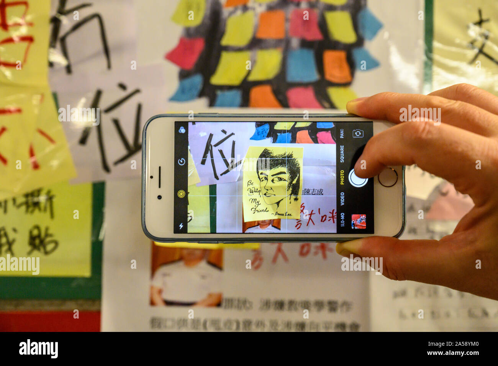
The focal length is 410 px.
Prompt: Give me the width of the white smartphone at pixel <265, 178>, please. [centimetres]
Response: 6.8 centimetres.

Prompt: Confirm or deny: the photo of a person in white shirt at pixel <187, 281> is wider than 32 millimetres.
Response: Yes.

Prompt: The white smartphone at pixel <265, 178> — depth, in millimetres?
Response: 219 millimetres.

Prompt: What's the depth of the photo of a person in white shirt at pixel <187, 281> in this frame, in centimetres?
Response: 27.1 centimetres.

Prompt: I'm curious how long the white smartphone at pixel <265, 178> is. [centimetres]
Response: 14.2 centimetres.

